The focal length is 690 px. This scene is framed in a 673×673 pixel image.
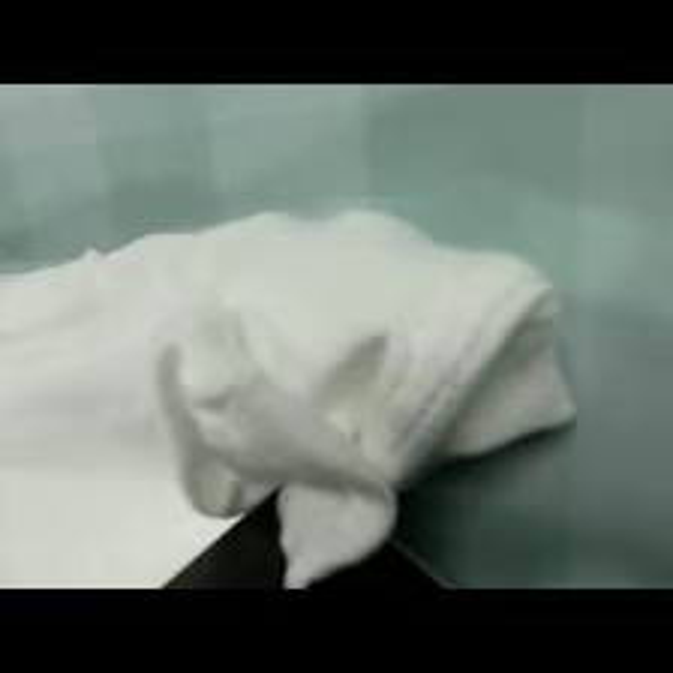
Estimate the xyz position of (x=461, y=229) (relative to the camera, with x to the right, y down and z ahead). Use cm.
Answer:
(2.9, -2.5, 11.8)

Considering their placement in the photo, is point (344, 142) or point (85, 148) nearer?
point (344, 142)

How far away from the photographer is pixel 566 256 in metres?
0.110

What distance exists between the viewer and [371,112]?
0.121 meters

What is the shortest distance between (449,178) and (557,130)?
0.018m

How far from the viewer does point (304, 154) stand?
0.430 feet

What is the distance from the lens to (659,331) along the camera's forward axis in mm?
106

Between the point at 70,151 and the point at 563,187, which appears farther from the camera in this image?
the point at 70,151

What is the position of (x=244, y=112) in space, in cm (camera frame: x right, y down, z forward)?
(-0.9, -5.2, 13.6)

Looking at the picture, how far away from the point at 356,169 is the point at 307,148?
11 millimetres

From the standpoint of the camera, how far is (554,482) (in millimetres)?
114

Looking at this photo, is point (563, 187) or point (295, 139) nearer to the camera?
point (563, 187)

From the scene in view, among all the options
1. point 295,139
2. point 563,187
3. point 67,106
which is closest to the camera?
point 563,187

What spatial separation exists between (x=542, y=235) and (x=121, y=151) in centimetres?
9.7

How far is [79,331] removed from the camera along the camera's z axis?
0.588ft

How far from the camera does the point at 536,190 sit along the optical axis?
0.109 meters

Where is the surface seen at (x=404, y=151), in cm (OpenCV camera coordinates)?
(1.9, -3.9, 12.0)

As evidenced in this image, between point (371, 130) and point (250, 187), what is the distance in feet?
0.098

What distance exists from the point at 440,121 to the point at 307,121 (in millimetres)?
26

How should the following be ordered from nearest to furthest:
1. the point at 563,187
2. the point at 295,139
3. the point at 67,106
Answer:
the point at 563,187, the point at 295,139, the point at 67,106

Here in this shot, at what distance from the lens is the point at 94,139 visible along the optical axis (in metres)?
0.162

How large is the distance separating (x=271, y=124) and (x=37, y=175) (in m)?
0.078

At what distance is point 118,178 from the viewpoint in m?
0.162
